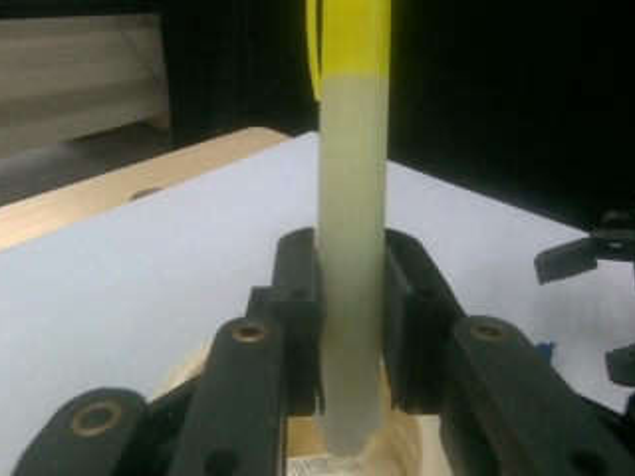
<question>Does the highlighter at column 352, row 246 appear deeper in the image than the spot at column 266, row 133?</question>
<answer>No.</answer>
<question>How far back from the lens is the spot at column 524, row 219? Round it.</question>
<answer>18 inches from the camera.</answer>
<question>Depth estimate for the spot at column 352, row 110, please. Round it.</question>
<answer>Depth: 3 inches.</answer>
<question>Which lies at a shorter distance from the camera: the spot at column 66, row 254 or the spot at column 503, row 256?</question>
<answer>The spot at column 66, row 254 is nearer.</answer>
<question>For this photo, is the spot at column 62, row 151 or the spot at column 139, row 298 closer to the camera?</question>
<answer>Going with the spot at column 139, row 298.</answer>
